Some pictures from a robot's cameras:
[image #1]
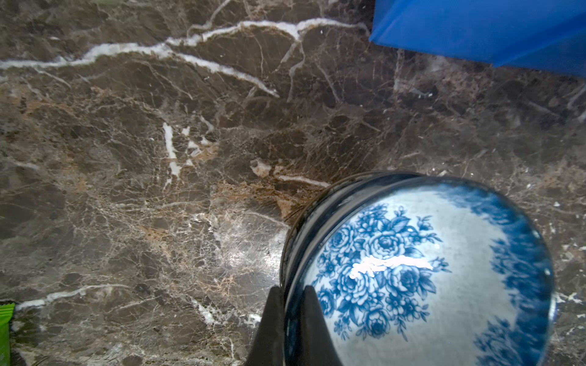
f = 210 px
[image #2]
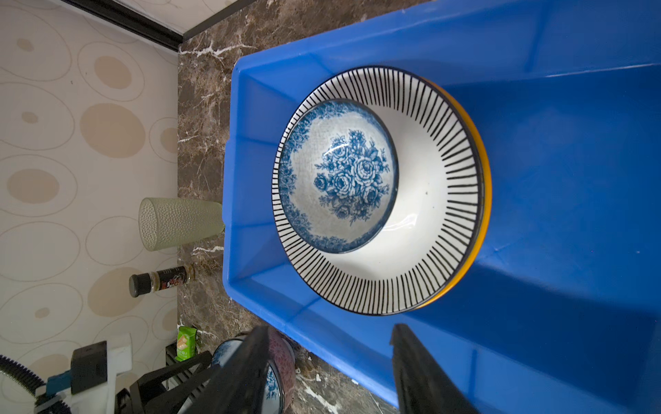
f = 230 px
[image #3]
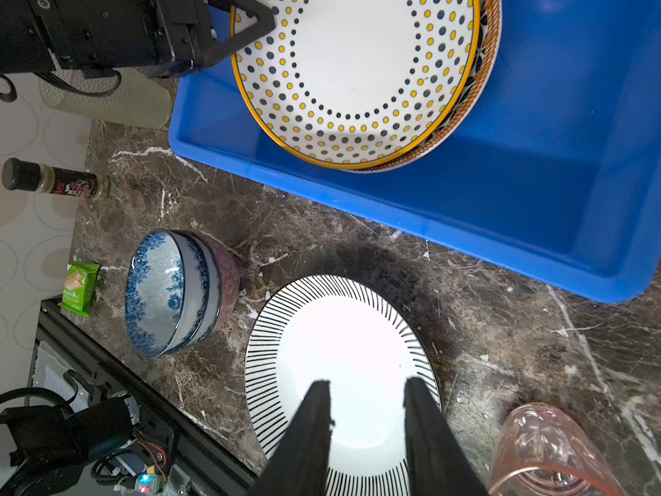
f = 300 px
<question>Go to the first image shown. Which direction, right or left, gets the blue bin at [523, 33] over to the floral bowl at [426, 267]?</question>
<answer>Left.</answer>
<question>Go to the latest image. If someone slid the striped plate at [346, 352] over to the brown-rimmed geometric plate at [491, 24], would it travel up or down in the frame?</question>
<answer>Up.</answer>
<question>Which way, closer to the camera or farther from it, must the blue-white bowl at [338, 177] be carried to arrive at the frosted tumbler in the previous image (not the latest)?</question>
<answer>Farther.</answer>
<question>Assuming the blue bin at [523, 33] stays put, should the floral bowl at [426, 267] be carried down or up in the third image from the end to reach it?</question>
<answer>Up.</answer>
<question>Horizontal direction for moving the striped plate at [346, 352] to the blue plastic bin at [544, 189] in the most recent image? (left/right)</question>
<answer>Right.</answer>
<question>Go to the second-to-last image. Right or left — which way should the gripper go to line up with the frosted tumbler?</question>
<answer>Left.</answer>
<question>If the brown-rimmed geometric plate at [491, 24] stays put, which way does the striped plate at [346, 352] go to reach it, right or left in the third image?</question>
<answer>Right.</answer>
